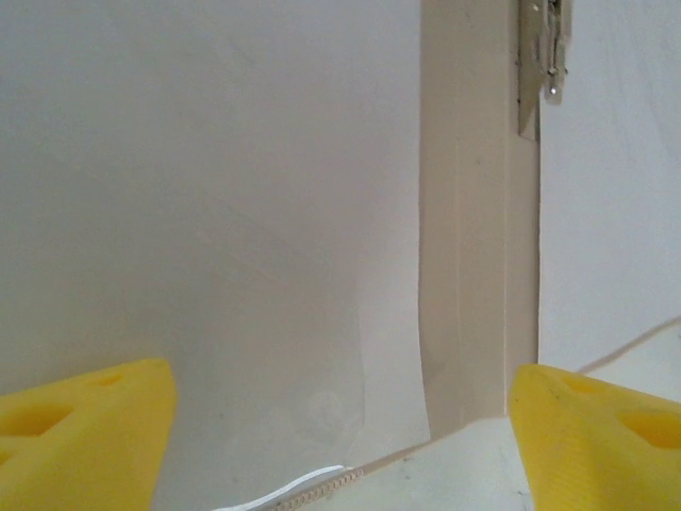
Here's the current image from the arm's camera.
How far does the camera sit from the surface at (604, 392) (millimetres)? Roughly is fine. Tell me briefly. It's 76 mm away.
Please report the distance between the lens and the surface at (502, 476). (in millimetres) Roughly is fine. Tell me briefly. It's roughly 172 mm from the lens.
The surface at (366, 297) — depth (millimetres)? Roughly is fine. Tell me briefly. Approximately 124 mm.
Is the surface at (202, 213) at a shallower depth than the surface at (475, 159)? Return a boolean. true
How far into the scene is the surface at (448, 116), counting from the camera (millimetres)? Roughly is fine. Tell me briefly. Its depth is about 136 mm.
